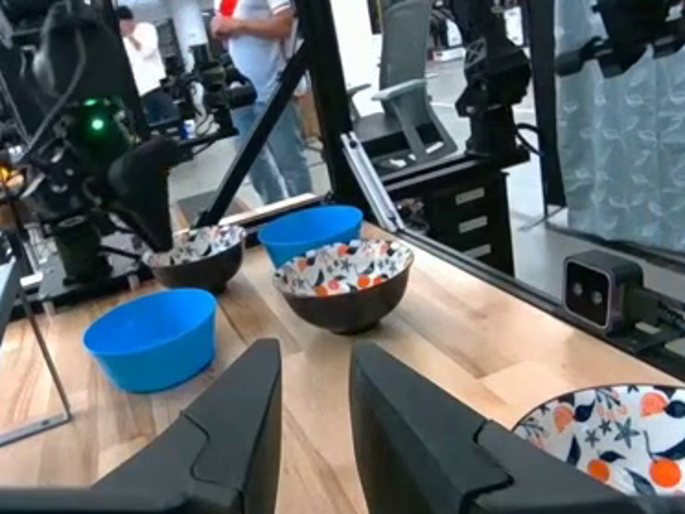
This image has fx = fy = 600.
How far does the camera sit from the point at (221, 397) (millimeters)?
The depth is 77 millimeters.
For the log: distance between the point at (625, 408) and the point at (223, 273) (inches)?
19 inches
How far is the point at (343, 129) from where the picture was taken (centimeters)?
Somewhere near 85 centimeters.
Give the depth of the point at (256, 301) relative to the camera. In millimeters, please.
The camera is 678 millimeters from the point at (256, 301).
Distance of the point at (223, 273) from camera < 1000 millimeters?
Yes
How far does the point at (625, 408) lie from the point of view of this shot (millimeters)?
The camera is 337 millimeters from the point at (625, 408).
